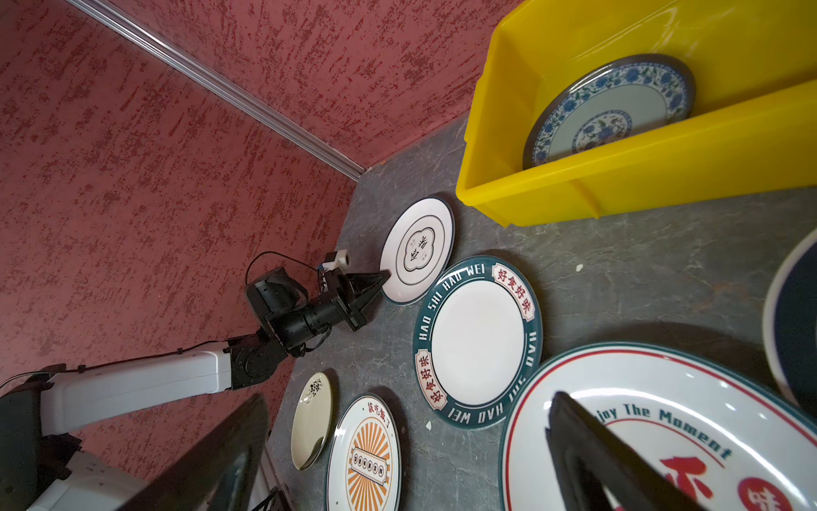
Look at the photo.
Tell me how the hand must move, in its own frame, to be at the yellow plastic bin near x=738, y=150. Use a full sentence. Answer: Measured from the fingertips in the gripper frame, the yellow plastic bin near x=738, y=150 lies 19.6 cm to the right, 6.2 cm up and 11.4 cm forward.
you need to point at the blue-floral plate near x=636, y=94 - up or down in your camera picture? Use a full sentence. Answer: To point right at the blue-floral plate near x=636, y=94, the image-frame shift for the gripper is up.
Exercise: find the lateral displacement from the fingertips to the blue-floral plate near x=636, y=94. Use a full sentence. Answer: Centering the tool tip on the blue-floral plate near x=636, y=94 calls for a sideways translation of 22.8 cm to the right.
Give the along-axis distance from the fingertip plane to the white plate near x=418, y=245. Use a full sentence. Answer: Depth-wise, along the approach, the white plate near x=418, y=245 lies in front of the fingers by 38.5 cm.
Please report the left/right offset of the white plate near x=418, y=245 from the gripper. Use a full sentence. Answer: To line the gripper up with the white plate near x=418, y=245, it needs to move 2.2 cm to the right.
